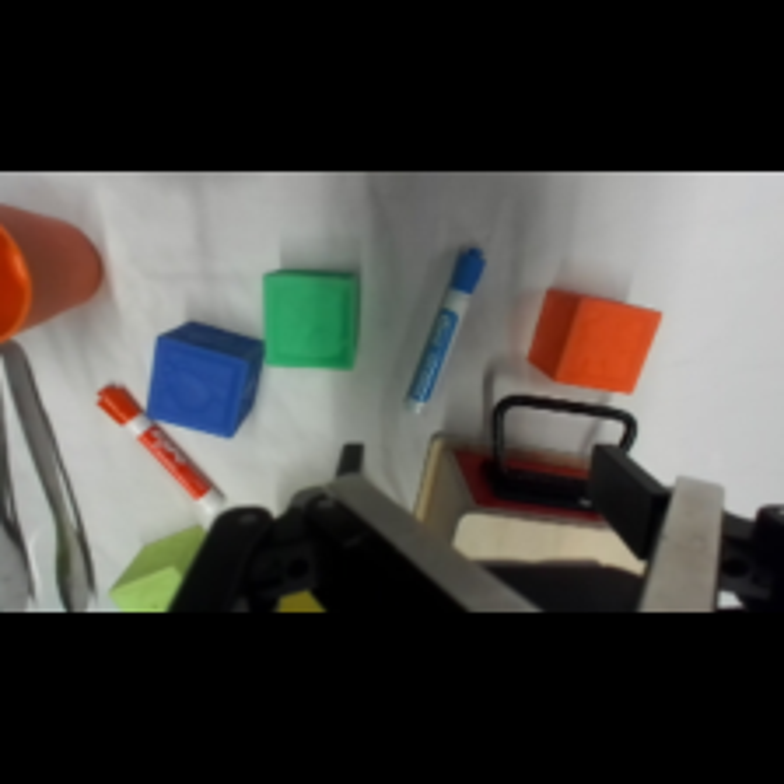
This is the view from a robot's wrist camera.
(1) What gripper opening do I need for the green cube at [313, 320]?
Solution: 0.054m
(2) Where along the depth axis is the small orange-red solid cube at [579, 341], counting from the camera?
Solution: 0.264m
